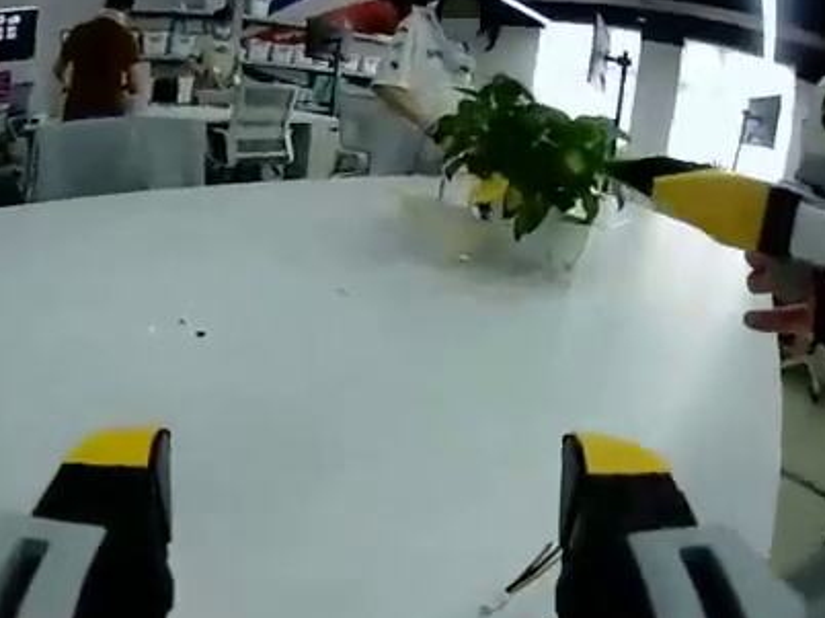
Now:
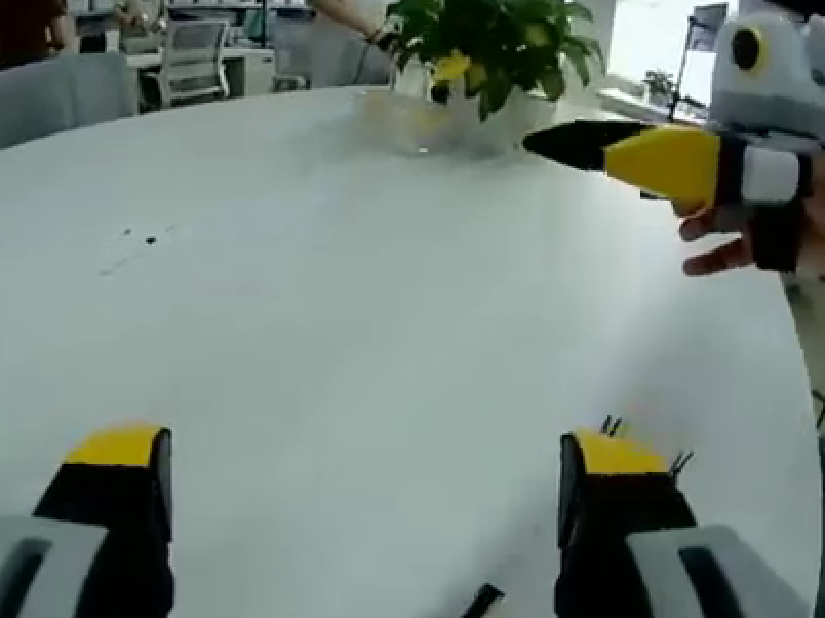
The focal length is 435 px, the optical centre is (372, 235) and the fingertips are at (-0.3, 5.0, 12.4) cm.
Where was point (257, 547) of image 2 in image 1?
[252, 584]
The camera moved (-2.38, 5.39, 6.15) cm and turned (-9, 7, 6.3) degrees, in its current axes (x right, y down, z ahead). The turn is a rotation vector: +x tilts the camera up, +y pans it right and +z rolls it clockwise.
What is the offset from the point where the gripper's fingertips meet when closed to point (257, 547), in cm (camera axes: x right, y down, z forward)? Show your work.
Match in image 1: (252, 584)
Lens distortion: too large to triangulate
Depth by eye: about 14.8 cm
Right of the camera: about -5.0 cm
Down from the camera: about 13.5 cm
Offset = (right, down, depth) - fingertips = (-5.0, 13.5, 14.8) - (-0.3, 5.0, 12.4) = (-4.7, 8.5, 2.4) cm
If I closed now, would that point be between the fingertips? no
